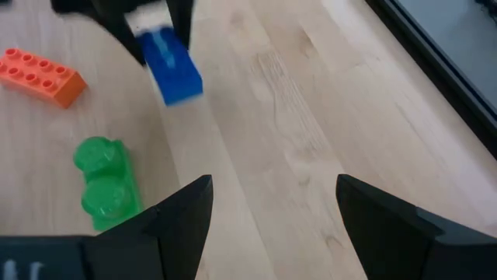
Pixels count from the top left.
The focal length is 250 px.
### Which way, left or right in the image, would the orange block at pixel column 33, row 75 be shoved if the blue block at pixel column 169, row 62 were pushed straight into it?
left

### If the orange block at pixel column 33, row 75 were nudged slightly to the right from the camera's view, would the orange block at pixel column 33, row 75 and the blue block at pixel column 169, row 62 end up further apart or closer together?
closer together

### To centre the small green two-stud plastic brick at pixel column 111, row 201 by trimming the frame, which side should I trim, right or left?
right

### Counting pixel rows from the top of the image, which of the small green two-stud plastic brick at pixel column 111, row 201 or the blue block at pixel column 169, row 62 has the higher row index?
the small green two-stud plastic brick

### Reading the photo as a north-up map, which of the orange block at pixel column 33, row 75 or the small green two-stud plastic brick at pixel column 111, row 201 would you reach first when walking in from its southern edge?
the small green two-stud plastic brick

